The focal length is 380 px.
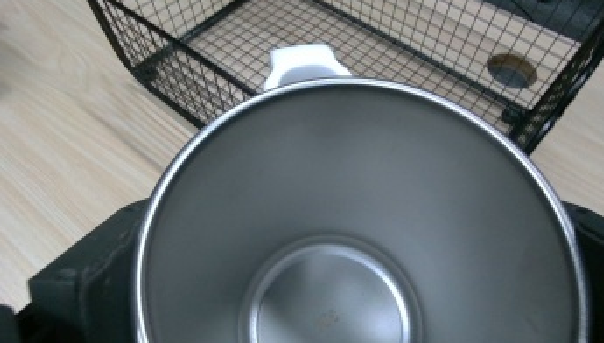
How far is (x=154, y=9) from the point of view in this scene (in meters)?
0.42

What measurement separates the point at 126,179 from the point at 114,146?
0.127ft

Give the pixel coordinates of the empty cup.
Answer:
[356,256]

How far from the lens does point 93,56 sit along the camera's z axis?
0.40m

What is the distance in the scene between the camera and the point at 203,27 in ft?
1.35

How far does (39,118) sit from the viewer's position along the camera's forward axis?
35.5cm

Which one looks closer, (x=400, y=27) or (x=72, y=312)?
(x=72, y=312)

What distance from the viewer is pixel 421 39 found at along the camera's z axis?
0.40 m

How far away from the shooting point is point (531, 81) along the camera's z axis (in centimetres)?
37.0

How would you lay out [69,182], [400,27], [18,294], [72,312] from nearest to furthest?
[72,312] → [18,294] → [69,182] → [400,27]

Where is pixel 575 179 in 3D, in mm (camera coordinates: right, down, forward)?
(230, 7, 310)

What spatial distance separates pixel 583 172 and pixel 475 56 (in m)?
0.15

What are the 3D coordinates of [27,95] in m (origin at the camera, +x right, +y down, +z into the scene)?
(-0.261, -0.072, 0.371)

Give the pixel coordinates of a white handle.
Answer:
(305, 60)

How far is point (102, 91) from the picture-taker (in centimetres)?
37.1

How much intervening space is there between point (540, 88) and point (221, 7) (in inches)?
13.48

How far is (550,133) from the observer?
0.34 m

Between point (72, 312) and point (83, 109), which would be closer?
point (72, 312)

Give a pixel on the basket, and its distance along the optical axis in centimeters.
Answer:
[161, 62], 38.9 centimeters

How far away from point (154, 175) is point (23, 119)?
14.6 cm
